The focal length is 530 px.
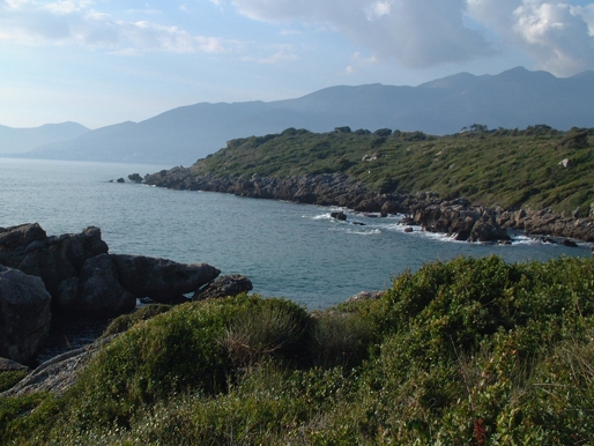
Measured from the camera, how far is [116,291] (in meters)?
24.2

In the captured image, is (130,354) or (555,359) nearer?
(555,359)

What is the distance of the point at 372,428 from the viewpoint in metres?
5.73

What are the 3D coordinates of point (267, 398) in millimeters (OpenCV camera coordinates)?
(-407, 2393, 7244)

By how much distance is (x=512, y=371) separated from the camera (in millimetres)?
6551

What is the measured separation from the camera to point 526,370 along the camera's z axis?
23.0 feet

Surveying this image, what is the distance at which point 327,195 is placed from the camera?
254 ft

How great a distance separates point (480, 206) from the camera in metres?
61.8

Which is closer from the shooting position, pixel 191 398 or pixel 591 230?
pixel 191 398

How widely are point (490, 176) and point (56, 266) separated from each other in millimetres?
60068

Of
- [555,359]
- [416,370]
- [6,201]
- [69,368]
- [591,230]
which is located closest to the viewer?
[555,359]

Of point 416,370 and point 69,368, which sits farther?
point 69,368

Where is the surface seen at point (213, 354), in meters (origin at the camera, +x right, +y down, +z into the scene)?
(-1.51, 2.35, 9.45)

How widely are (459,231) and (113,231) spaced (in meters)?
30.0

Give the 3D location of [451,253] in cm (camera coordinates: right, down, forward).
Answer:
(1103, 219, 3812)

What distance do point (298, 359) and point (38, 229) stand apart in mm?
21133

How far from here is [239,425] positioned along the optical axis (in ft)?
20.9

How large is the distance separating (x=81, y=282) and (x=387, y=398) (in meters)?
20.8

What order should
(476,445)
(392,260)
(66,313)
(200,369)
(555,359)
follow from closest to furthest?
(476,445)
(555,359)
(200,369)
(66,313)
(392,260)

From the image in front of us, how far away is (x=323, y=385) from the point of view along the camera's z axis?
26.1 ft

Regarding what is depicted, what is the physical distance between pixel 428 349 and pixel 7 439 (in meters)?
6.79

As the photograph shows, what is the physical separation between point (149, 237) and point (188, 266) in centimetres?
1747

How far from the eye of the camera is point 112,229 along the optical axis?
153 ft
